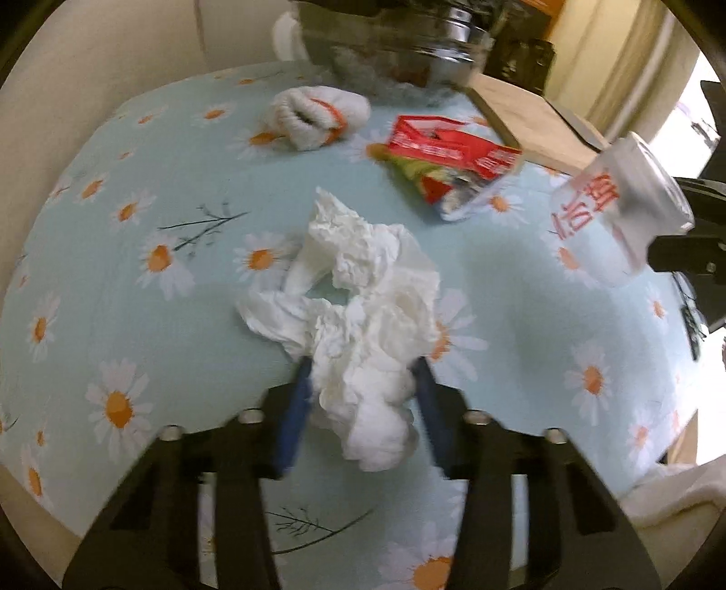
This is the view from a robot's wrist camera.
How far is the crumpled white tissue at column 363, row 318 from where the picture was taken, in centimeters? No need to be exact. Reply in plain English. From the lens, the crumpled white tissue at column 363, row 318 is about 12 cm away.
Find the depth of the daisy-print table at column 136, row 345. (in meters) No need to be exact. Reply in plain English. Seen from the camera, the daisy-print table at column 136, row 345 lies at a depth of 0.12 m.
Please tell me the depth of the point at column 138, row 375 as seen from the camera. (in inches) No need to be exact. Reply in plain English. The estimated depth of the point at column 138, row 375 from the camera is 4 in.
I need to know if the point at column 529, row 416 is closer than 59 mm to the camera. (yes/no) No.
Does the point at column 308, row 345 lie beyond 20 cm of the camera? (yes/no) No.
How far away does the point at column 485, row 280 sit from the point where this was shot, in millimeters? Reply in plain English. The distance between the lens and the point at column 485, row 280 is 162 mm.
